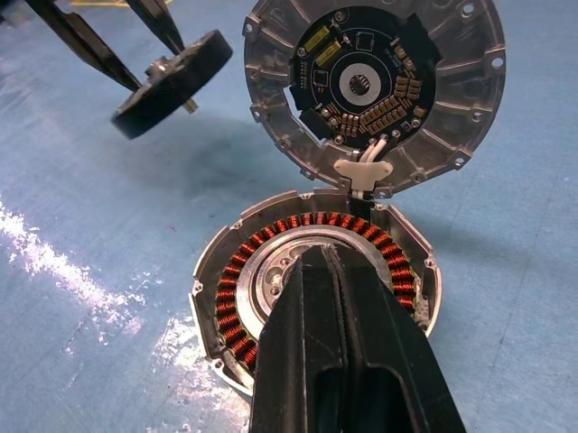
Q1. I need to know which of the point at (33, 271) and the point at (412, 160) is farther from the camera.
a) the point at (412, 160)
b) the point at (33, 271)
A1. b

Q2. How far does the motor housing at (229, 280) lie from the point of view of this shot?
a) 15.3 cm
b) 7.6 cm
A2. a

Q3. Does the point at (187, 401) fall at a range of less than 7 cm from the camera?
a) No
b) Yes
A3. a

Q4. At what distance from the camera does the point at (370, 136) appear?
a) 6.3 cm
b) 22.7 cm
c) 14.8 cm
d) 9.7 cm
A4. c

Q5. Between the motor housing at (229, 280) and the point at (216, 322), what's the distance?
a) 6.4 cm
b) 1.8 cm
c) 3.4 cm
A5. b

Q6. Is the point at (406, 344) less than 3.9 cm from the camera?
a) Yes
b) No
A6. b

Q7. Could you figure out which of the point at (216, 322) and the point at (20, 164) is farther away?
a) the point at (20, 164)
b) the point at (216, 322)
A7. a

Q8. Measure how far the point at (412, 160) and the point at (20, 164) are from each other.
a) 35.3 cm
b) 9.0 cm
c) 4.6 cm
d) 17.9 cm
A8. a

